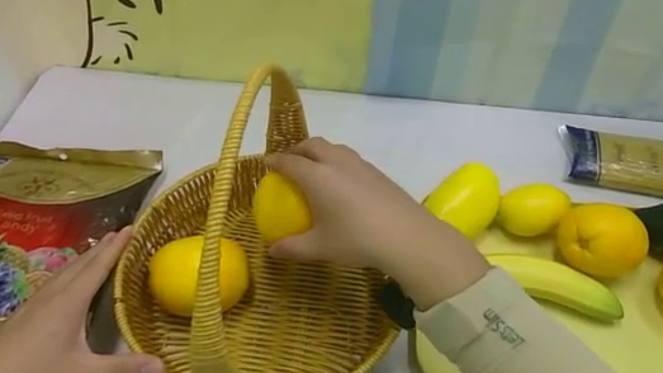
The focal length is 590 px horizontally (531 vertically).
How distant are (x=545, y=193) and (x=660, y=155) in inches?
6.83

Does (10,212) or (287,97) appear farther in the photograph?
(10,212)

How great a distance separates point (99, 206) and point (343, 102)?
336 millimetres

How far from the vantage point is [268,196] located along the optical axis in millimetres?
508

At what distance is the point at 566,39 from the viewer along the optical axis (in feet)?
2.182

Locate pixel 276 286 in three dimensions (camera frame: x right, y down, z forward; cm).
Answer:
(-5.4, 10.5, 59.6)

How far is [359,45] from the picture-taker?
0.685 m

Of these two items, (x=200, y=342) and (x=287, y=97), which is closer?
(x=200, y=342)

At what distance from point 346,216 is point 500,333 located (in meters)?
0.128

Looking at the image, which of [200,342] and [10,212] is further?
[10,212]

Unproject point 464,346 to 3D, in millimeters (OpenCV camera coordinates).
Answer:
(84, 110, 400)

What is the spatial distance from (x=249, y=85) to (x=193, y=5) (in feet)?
1.166

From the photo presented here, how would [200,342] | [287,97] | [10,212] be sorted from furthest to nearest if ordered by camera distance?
[10,212]
[287,97]
[200,342]

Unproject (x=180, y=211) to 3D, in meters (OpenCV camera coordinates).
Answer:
(-0.150, 0.026, 0.601)

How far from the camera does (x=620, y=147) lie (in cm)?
68.1

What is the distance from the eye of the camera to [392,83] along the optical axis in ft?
2.384

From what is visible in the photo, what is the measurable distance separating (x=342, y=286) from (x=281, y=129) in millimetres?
175

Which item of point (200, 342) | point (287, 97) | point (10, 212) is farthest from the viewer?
point (10, 212)

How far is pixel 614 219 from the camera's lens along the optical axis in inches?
22.72

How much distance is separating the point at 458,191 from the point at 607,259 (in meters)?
0.147

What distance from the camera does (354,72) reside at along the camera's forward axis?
2.413 ft

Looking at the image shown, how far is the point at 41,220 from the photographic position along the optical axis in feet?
1.918

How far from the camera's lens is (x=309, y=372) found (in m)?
0.542
